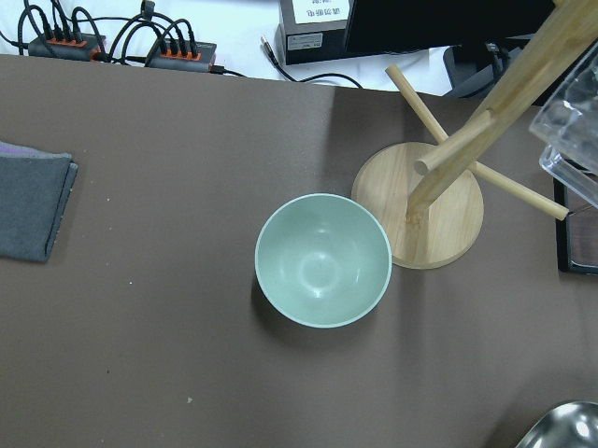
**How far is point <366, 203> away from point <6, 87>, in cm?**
About 47 centimeters.

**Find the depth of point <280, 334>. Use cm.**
About 46 centimeters.

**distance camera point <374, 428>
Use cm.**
About 43 centimeters.

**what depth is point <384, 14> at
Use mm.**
About 467 millimeters.

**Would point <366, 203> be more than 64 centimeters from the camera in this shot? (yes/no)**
No.

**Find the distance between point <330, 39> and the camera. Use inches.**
About 25 inches.

